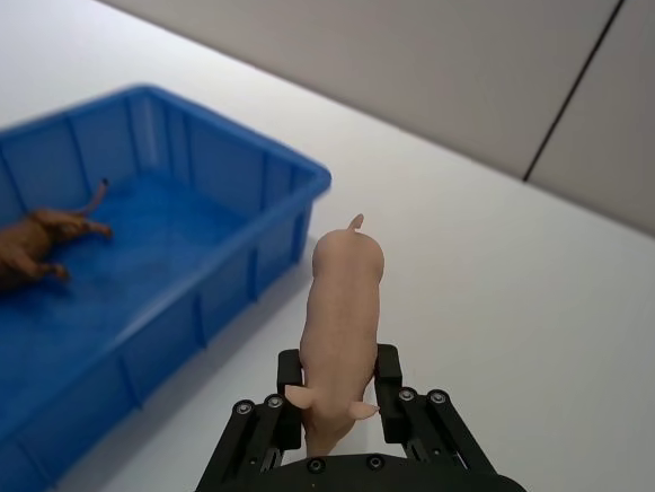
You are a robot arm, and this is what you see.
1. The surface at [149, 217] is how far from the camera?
329 mm
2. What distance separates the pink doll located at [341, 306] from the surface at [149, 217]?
218 mm
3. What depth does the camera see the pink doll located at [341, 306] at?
166 mm
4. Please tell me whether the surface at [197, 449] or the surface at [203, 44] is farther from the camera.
The surface at [203, 44]
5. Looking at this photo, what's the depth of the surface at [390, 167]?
444 mm
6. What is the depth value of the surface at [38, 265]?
253 mm
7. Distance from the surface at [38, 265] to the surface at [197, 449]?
141 mm
